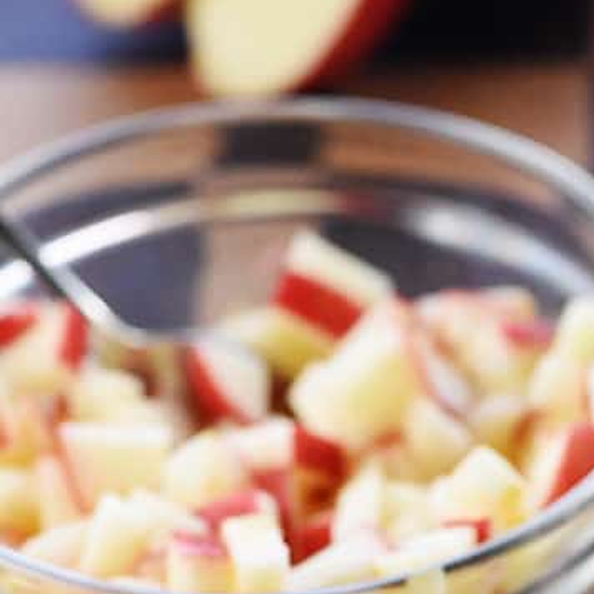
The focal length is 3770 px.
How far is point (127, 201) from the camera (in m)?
0.631
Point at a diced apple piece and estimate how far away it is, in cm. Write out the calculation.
Location: (357, 386)
Edge pixels: (317, 431), (402, 336)
Size in pixels = √((402 - 317)² + (431 - 336)²) = 127 px
Actual size ≈ 2.0 cm
Distance = focal length × actual size / size in pixels = 3770 × 2.0 / 127 = 59.4 cm
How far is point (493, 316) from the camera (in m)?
0.596
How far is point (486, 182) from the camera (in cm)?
62.6
